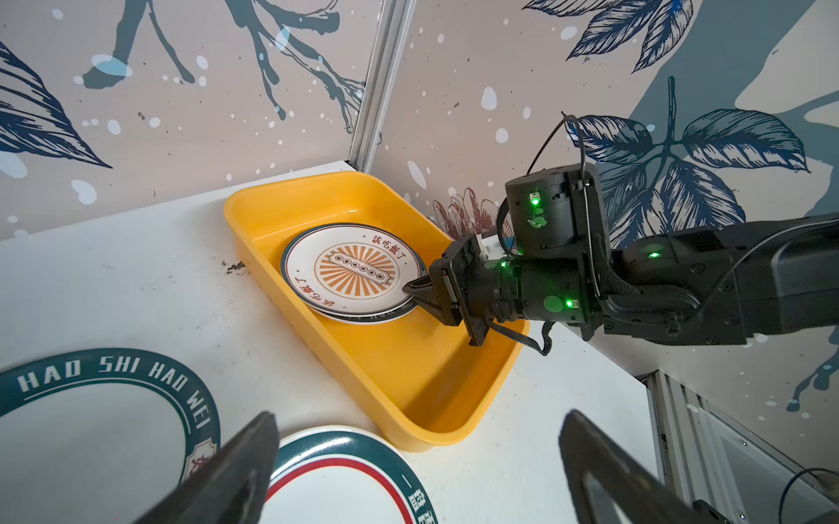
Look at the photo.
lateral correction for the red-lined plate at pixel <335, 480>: Left
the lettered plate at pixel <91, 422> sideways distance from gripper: Left: 238 millimeters
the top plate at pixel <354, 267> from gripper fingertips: 322 millimeters
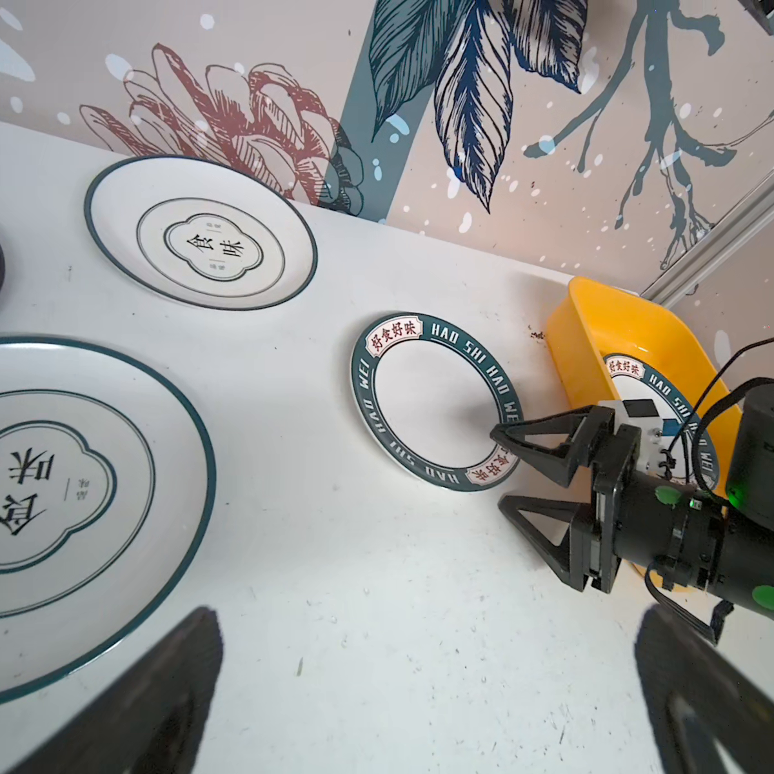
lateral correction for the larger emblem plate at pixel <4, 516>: Left
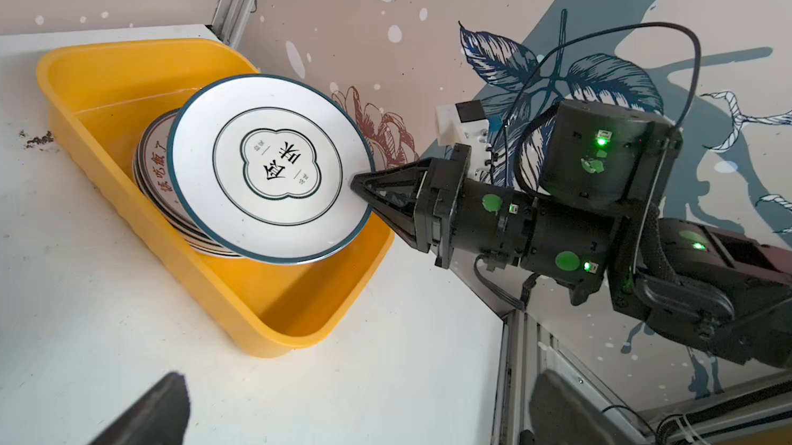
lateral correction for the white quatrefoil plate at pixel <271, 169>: Left
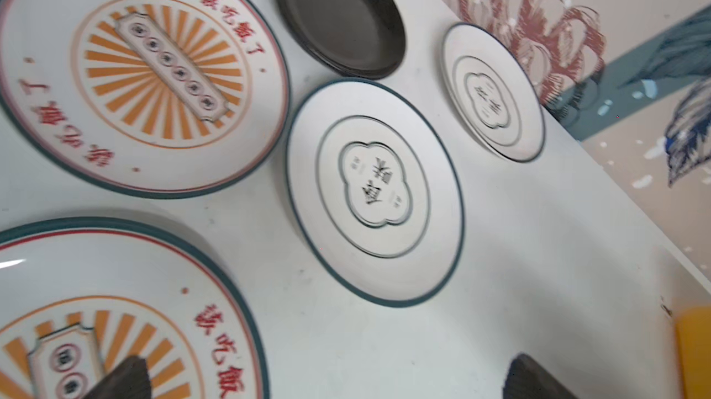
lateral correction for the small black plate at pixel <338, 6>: Right
